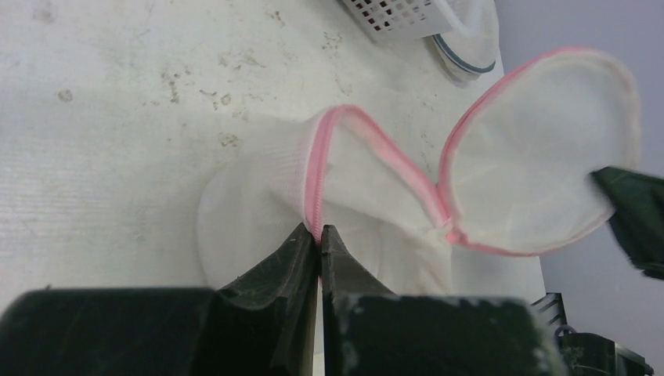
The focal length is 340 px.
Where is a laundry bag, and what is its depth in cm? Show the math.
Pixel: (524, 115)
Edge pixels: (199, 249), (638, 138)
Apparent span = √((638 − 199)² + (249 − 138)²) = 453 px
Physical span ≈ 32.9 cm
Distance from the camera = focal length × physical span / apparent span = 340 × 32.9 / 453 = 24.7 cm
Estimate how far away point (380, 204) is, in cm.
23.6
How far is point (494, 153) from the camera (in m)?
0.245
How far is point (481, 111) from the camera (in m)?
0.224
